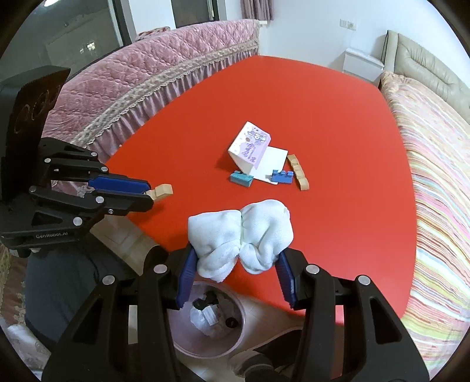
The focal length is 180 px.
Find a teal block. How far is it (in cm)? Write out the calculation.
Position in the image: (241, 178)
Endpoints: (230, 174), (251, 182)
Apparent size = sqrt((251 - 230)**2 + (182 - 174)**2) = 22 px
Actual size ~ 2.8 cm
Distance = focal length * actual size / apparent size = 180 * 2.8 / 22 = 22.9 cm
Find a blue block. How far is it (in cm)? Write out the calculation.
Position in the image: (282, 176)
Endpoints: (271, 176), (293, 177)
Apparent size = sqrt((293 - 271)**2 + (177 - 176)**2) = 22 px
Actual size ~ 2.7 cm
Distance = focal length * actual size / apparent size = 180 * 2.7 / 22 = 22.1 cm
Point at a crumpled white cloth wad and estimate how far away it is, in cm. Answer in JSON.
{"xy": [239, 234], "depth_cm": 10.1}
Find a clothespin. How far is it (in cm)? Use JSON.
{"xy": [160, 189], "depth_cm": 15.4}
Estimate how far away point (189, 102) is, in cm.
36.5
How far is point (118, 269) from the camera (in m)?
0.330
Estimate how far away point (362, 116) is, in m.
0.304
